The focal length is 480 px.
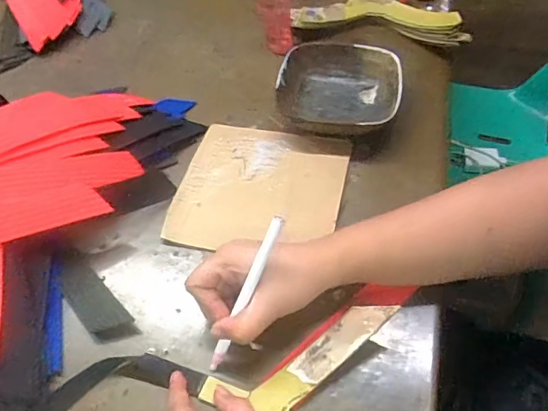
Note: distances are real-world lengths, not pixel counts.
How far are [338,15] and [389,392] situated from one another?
46.9cm

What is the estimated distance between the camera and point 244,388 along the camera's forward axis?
362 millimetres

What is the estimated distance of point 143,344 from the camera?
1.280 ft

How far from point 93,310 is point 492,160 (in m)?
0.759

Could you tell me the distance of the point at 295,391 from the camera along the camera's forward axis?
0.351 m

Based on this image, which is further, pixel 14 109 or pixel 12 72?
pixel 12 72

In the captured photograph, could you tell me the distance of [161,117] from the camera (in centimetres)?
52.8

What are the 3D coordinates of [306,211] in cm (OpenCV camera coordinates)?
(3.2, 0.5, 45.7)

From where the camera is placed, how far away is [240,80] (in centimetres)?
58.9

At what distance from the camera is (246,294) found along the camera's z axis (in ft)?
1.145

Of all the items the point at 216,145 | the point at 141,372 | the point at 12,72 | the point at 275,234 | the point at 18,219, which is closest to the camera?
the point at 275,234

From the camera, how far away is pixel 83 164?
450mm

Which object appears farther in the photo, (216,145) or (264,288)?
(216,145)

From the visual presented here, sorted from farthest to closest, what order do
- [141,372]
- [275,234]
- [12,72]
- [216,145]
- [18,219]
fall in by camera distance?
[12,72] > [216,145] > [18,219] > [141,372] > [275,234]

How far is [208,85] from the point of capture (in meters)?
0.593

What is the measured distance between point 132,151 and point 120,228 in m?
0.081

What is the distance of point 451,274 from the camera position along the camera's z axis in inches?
14.82

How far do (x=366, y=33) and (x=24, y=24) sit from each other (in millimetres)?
453

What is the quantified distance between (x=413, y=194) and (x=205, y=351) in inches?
9.68

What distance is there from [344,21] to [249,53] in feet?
0.426

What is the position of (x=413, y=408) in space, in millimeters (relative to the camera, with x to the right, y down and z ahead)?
(101, 147, 345)

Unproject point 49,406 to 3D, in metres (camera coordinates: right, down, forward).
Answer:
(-0.168, 0.151, 0.358)
